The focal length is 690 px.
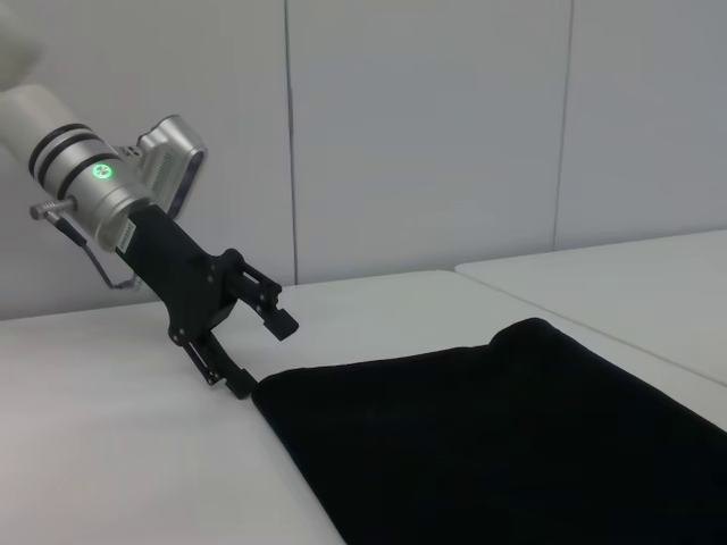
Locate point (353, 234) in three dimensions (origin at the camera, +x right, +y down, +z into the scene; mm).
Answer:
(-21, -50, 874)

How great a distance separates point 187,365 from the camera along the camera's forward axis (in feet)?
1.923

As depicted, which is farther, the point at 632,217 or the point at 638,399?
the point at 632,217

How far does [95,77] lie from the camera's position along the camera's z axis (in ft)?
2.317

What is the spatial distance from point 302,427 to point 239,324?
0.252 metres

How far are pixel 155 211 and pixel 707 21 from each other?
876 mm

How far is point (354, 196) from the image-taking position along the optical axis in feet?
2.828

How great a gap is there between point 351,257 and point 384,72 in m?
0.231

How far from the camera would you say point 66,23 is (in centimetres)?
68.4

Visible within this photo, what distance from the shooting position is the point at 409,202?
895mm

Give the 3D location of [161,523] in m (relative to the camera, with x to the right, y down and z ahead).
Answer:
(-0.112, 0.134, 0.372)

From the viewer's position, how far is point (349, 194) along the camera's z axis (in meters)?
0.857

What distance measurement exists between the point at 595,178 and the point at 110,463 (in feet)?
2.628

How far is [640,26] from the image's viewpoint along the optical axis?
968mm

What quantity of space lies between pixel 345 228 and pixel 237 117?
19.1 centimetres

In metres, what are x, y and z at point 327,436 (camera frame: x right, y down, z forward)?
(-0.028, 0.105, 0.446)

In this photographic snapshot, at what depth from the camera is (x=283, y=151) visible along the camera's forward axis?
31.82 inches

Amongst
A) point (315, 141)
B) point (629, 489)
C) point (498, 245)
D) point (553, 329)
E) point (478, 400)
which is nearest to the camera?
point (629, 489)

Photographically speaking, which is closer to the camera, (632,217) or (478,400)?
(478,400)

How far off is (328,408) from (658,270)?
1.874ft

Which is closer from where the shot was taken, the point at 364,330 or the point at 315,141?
the point at 364,330

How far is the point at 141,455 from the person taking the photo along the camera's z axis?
44.2cm

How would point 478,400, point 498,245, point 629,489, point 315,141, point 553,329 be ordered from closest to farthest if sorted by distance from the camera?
point 629,489 → point 478,400 → point 553,329 → point 315,141 → point 498,245
